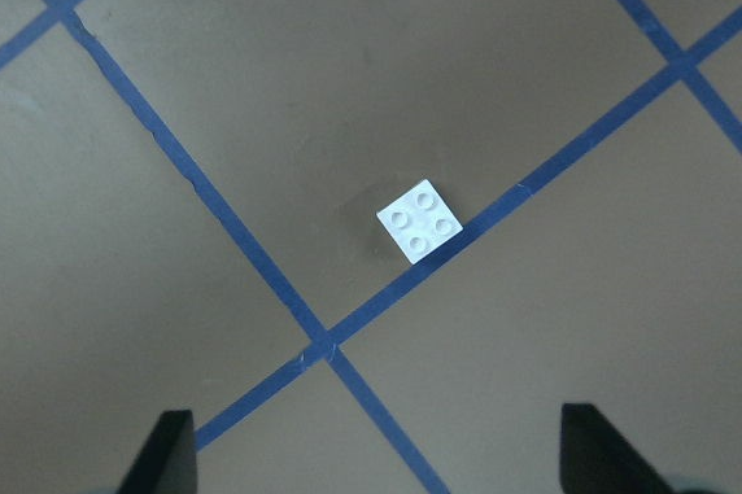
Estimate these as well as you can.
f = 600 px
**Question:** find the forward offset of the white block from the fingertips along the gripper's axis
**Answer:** Approximately 159 mm.

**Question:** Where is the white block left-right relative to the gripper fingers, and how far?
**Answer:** Probably 35 mm to the right.

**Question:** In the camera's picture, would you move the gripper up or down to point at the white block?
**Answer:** Move up in the image.

